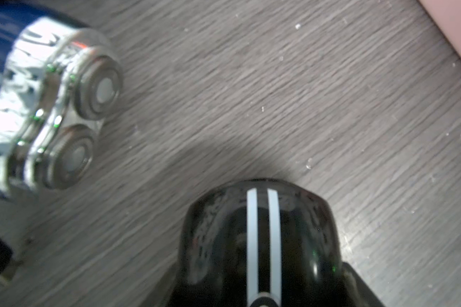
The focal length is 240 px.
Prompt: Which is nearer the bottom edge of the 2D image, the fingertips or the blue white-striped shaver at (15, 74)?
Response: the fingertips

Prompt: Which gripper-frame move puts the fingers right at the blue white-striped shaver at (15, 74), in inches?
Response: left 2.4, up 2.9, forward 0.0

